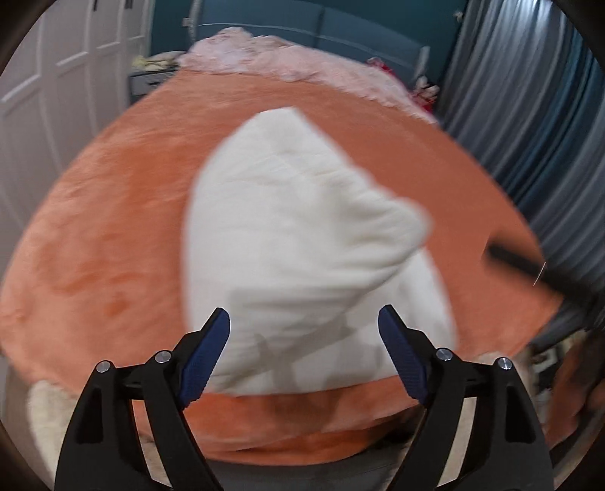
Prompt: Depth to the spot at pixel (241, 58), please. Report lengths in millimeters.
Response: 987mm

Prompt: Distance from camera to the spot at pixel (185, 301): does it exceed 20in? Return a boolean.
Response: false

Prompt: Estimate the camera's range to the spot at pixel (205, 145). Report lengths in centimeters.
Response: 46.3cm

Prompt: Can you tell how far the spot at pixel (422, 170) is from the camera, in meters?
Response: 0.647m

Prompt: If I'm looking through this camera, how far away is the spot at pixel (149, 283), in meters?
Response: 0.244m

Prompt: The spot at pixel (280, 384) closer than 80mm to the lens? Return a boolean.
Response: false

